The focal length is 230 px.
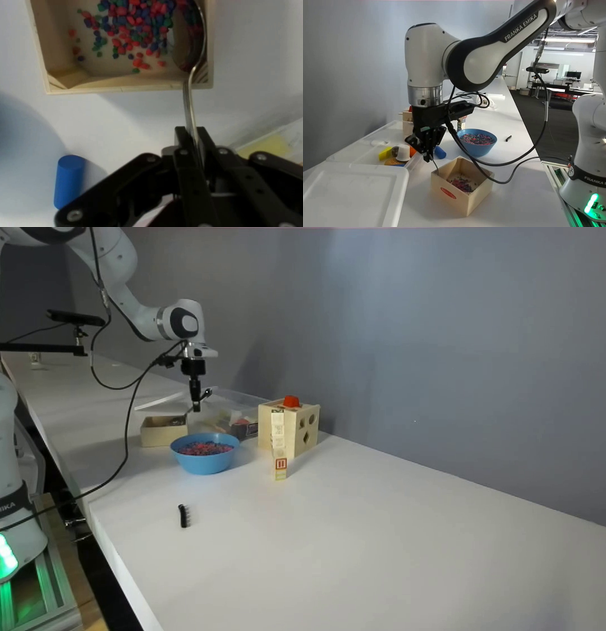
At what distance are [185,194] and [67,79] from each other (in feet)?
0.494

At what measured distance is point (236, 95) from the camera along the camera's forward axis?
0.790ft

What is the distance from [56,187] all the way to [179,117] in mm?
164

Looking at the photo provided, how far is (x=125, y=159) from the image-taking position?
27.9 cm

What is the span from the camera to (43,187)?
0.303 m

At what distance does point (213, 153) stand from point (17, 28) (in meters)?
0.227

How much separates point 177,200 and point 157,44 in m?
0.162

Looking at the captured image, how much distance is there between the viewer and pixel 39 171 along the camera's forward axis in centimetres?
29.4

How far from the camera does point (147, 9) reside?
0.703 ft

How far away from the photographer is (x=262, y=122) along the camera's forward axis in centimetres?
24.9

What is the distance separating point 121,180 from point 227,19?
18.2 centimetres

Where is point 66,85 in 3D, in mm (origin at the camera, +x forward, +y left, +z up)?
(186, 68, 22)

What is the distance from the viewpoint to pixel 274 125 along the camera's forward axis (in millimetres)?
251

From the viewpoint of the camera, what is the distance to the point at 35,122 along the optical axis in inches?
10.62

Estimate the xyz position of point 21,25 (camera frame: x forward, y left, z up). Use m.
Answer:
(0.231, 0.130, 0.088)

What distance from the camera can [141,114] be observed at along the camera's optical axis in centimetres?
25.6

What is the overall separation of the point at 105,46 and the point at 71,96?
68 millimetres

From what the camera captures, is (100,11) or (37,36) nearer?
(37,36)

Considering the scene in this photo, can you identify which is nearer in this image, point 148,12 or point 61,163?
point 148,12

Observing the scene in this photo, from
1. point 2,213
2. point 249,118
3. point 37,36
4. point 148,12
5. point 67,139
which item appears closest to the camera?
point 37,36

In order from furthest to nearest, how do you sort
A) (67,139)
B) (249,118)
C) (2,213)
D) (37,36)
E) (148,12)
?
(2,213) → (67,139) → (249,118) → (148,12) → (37,36)

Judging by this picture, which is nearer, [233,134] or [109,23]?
[109,23]

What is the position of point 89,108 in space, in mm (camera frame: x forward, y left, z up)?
(258, 69, 5)
